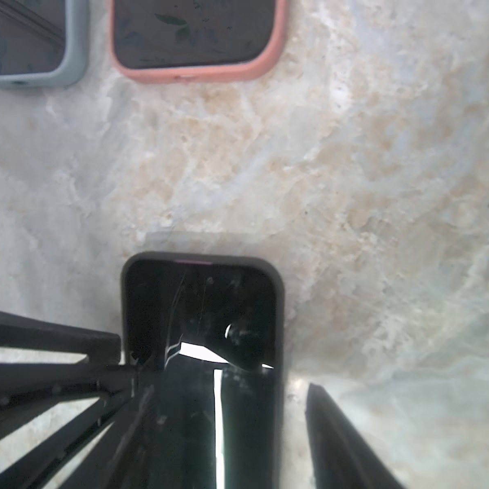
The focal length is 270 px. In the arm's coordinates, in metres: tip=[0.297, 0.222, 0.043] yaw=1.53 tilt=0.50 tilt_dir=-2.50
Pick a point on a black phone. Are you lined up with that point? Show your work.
Black phone: pixel (204, 316)
Where the gripper would land: (246, 366)
Gap right in the picture ≈ -0.020 m
Gap up in the picture ≈ 0.019 m
Picture right, in the arm's axes = (cos(yaw), sin(yaw)) = (cos(1.53), sin(1.53)) = (0.041, 0.999)
Picture up, in the arm's axes = (-sin(yaw), cos(yaw)) = (-0.999, 0.041)
Move = gap right × picture right + gap up × picture up = -0.020 × (0.041, 0.999) + 0.019 × (-0.999, 0.041) = (-0.020, -0.019) m
New position = tip + move = (0.297, 0.222) + (-0.020, -0.019) = (0.277, 0.203) m
Length of the move = √((-0.020)² + (-0.019)²) = 0.028 m
Lined up (within 0.02 m)? 0.028 ≥ 0.02, so no
